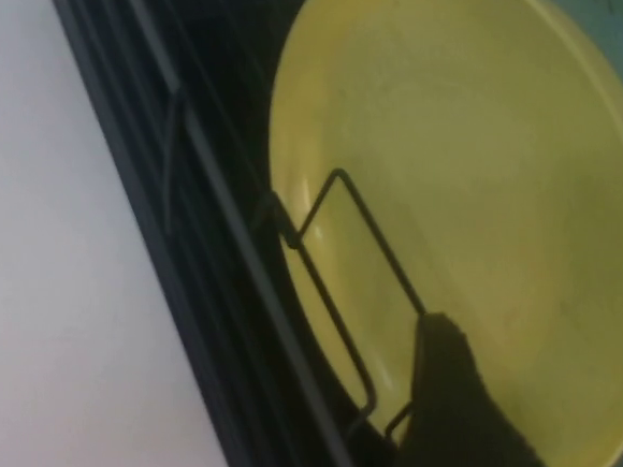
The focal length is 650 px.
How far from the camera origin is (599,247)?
0.177 meters

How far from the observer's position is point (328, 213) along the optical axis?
0.281m

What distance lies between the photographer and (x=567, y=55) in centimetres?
17.6

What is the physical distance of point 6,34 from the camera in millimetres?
383

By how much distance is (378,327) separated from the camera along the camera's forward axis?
26.5 cm

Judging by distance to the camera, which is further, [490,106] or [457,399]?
[490,106]

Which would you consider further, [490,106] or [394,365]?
[394,365]

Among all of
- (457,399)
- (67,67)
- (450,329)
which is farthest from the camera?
(67,67)

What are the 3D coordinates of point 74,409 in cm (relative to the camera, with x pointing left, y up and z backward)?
(10.3, -7.7, -28.3)

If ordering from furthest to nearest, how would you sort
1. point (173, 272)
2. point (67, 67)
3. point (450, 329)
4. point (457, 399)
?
point (67, 67), point (173, 272), point (450, 329), point (457, 399)

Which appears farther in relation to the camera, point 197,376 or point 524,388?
point 197,376

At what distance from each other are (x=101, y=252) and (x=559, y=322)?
0.725ft

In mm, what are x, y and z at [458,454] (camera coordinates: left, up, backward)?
(-16, -24, -70)

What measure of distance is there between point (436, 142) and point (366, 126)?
0.037 metres

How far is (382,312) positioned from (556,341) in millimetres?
81

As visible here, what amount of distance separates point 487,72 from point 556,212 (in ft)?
0.155

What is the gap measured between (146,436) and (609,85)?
8.89 inches

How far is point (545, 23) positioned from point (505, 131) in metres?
0.034

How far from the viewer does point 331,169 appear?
27.3 centimetres

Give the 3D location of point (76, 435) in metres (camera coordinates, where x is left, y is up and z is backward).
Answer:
(0.100, -0.086, -0.277)

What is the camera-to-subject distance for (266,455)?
261mm

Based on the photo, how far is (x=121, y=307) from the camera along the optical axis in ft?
1.021

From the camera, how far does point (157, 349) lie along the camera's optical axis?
0.304 metres
